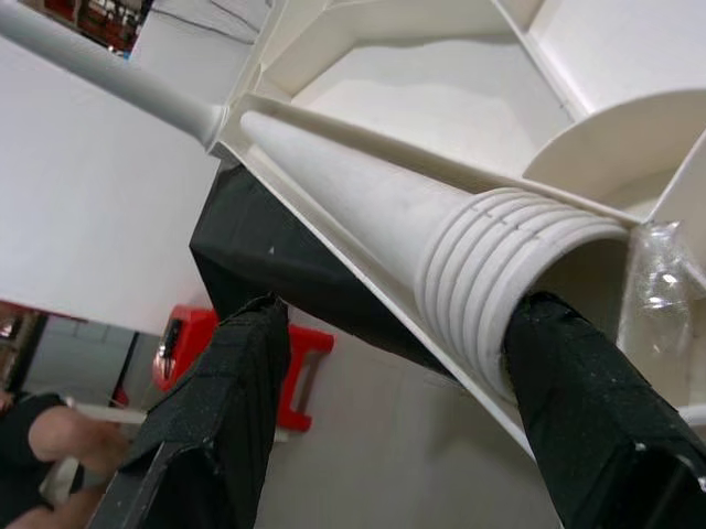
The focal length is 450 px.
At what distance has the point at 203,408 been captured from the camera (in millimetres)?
65

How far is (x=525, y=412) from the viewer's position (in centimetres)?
8.4

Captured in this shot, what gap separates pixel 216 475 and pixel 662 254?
0.09m

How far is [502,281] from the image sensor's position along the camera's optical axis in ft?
0.30

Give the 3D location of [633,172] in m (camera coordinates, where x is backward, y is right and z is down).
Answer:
(-0.116, 0.074, -0.023)

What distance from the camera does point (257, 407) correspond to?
7.8cm

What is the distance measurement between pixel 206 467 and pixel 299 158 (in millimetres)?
177

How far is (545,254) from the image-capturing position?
8.8 cm

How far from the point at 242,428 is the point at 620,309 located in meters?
0.08

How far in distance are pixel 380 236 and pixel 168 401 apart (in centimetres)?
9.1

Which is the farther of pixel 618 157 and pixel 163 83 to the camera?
pixel 163 83

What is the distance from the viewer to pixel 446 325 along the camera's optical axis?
0.331 feet

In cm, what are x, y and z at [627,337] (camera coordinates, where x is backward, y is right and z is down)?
(-9.0, 5.5, 1.5)

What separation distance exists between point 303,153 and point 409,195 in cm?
9.4

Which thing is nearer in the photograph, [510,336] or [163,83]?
[510,336]

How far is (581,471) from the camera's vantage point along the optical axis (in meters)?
0.07

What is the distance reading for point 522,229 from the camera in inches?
3.68

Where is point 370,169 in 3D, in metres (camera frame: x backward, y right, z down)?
(-0.166, 0.007, -0.034)

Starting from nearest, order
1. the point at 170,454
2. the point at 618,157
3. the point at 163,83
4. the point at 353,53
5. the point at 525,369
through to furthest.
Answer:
the point at 170,454, the point at 525,369, the point at 618,157, the point at 353,53, the point at 163,83

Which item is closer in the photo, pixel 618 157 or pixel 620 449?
pixel 620 449

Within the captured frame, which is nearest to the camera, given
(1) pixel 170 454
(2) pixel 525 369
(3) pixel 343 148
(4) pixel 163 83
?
(1) pixel 170 454

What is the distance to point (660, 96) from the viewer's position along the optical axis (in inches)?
4.01
